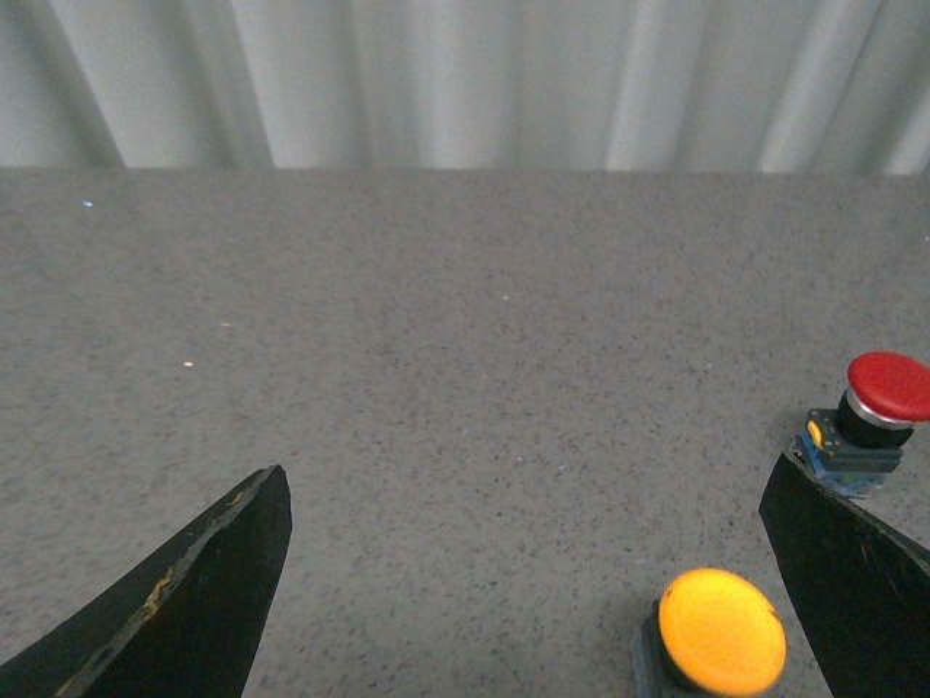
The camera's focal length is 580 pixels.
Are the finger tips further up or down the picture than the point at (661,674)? up
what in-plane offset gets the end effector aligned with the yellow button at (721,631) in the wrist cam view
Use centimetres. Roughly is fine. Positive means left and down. (-7, 10)
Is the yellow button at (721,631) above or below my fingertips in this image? below
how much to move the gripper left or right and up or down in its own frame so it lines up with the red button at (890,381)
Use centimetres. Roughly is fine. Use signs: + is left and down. (-18, 7)
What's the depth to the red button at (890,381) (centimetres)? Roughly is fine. 26
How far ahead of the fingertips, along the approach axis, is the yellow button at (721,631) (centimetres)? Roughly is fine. 4
